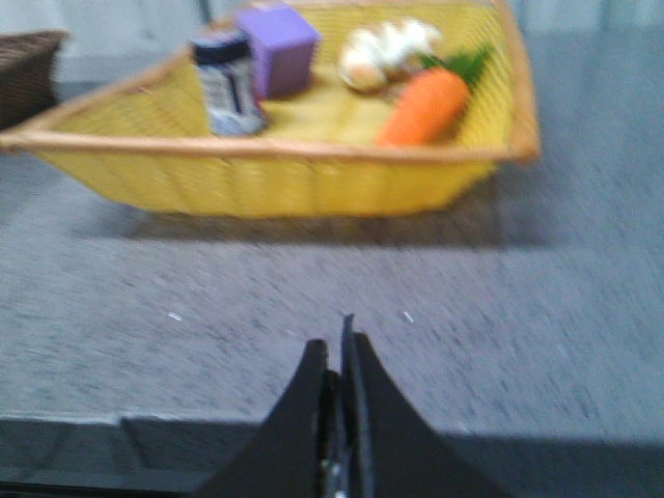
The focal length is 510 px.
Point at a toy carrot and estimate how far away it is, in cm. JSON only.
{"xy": [434, 99], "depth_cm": 35.2}
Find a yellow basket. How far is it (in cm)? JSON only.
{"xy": [135, 139], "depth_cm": 27.0}
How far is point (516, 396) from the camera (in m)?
0.20
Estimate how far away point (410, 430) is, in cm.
7.6
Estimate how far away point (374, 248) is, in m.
0.29
